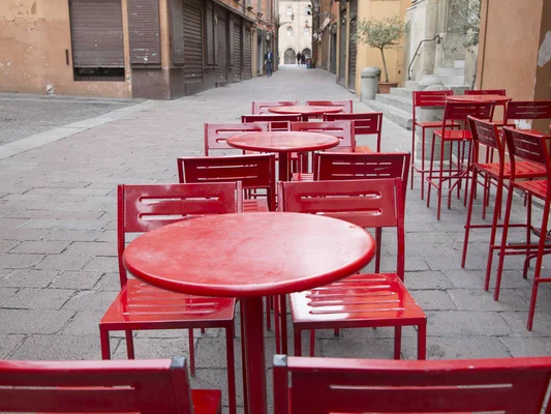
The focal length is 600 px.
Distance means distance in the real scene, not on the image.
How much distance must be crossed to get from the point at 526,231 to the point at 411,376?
3.91m

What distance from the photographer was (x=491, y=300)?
11.9ft

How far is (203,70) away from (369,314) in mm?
22131

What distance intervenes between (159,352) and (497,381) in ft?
7.47

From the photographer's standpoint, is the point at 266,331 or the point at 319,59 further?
the point at 319,59

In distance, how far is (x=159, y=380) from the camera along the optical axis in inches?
40.0

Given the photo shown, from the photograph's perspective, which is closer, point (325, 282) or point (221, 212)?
point (325, 282)

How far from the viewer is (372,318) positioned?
2.19 m

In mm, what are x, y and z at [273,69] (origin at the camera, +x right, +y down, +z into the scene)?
(-173, -11178, 49259)

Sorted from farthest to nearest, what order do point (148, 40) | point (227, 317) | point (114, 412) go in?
point (148, 40) > point (227, 317) > point (114, 412)

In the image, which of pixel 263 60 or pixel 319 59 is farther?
pixel 319 59

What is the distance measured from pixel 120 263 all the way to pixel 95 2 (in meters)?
17.6

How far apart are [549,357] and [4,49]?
20632mm

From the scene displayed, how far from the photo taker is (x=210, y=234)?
76.1 inches

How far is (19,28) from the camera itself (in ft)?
61.2

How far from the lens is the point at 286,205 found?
2525 millimetres

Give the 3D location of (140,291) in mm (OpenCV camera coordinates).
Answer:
(-559, 348, 2478)

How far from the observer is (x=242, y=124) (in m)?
4.98

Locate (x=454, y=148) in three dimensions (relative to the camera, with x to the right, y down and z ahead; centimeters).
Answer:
(264, -86, 899)

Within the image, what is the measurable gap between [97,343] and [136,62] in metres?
16.3

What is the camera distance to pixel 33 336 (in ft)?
10.4

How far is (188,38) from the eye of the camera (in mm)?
20998

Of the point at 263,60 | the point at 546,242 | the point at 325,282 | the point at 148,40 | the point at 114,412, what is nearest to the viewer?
the point at 114,412
